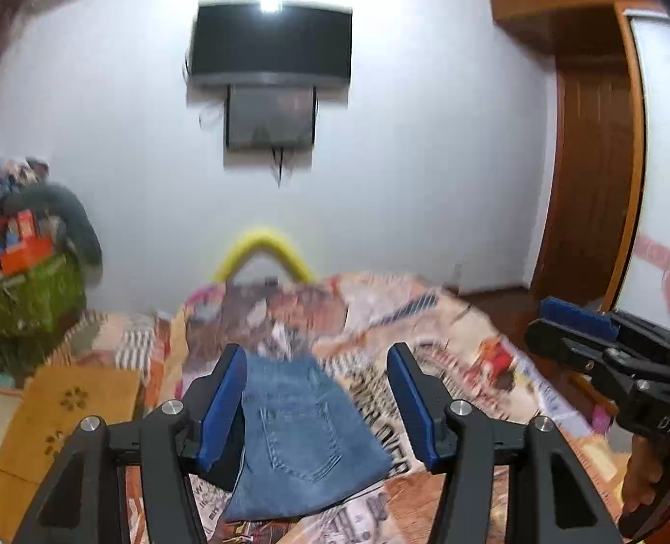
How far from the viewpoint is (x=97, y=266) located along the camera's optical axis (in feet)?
3.893

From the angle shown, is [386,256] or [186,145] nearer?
[186,145]

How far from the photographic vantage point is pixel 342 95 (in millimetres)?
1274

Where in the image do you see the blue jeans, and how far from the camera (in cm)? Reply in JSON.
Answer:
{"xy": [306, 437], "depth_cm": 41.2}

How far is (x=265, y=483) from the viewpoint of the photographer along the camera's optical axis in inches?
13.23

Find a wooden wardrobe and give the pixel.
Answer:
[597, 156]

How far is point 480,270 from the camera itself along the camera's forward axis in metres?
2.000

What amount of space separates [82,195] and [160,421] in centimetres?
158.5

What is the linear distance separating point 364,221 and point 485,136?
101.2 centimetres

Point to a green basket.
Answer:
[25,296]

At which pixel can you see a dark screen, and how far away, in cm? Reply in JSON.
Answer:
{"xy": [272, 40], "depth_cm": 101.6}

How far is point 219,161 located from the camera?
1.230 m

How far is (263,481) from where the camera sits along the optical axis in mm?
338

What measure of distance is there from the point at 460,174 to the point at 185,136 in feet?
5.022

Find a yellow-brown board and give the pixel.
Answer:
[73,413]

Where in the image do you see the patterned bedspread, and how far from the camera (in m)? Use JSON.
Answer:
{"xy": [462, 350], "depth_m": 0.623}

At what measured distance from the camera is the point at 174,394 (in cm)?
50.7

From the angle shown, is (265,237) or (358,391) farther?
(265,237)

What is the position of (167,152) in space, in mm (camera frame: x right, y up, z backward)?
(-757, 556, -1131)

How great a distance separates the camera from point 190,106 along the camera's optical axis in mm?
1087

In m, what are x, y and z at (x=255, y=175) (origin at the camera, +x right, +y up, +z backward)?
(-0.367, 0.453, -1.307)

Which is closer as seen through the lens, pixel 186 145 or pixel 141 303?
pixel 186 145

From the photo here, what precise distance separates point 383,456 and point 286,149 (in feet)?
4.244
